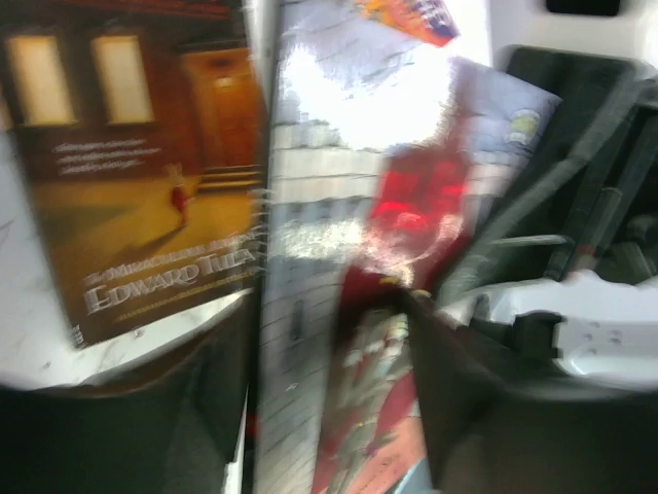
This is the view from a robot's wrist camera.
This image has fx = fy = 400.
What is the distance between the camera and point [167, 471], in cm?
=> Roughly 7 cm.
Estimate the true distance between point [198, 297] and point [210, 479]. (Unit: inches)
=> Best guess: 6 in.
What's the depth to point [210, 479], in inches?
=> Looks like 4 in.
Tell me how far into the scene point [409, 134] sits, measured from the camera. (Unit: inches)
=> I'd estimate 5 in.
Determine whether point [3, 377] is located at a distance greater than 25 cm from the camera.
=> No
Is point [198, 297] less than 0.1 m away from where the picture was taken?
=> No
